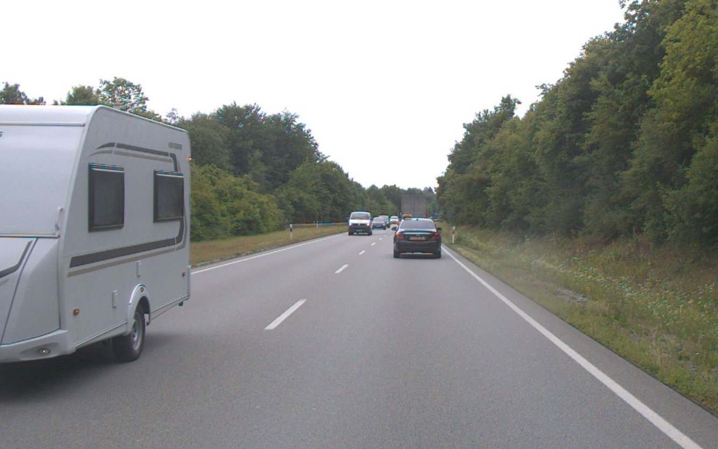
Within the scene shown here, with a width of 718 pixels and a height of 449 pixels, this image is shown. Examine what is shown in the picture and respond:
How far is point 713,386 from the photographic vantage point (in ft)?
24.1

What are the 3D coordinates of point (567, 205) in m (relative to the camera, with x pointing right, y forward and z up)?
(8.56, 35.40, 0.77)

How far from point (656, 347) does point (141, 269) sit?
6.05 m

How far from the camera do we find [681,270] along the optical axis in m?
20.9

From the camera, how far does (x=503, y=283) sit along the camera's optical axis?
2071cm

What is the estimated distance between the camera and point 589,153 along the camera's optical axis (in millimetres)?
35272

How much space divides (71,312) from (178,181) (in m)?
2.69

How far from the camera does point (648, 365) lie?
8.99 meters

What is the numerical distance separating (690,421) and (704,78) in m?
17.6

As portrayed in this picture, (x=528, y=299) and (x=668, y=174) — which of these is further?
(x=668, y=174)

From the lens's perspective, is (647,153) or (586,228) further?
(586,228)

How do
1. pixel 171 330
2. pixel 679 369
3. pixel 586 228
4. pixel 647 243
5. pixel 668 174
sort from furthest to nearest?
pixel 586 228
pixel 647 243
pixel 668 174
pixel 171 330
pixel 679 369

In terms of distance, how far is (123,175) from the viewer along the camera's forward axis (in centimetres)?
903

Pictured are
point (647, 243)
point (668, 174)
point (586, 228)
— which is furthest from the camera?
point (586, 228)

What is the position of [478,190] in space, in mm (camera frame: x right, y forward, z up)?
(9449, 68449, 2583)

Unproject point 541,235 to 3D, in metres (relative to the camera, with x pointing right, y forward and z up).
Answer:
(9.27, 43.67, -0.52)

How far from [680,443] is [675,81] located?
1693cm

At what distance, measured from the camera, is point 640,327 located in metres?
12.2

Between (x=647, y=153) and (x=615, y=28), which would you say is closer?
(x=647, y=153)

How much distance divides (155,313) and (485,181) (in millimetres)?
59916

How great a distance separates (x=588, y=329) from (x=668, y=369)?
3.34 meters

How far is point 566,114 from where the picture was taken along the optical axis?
35.4 metres

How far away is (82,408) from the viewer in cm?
712
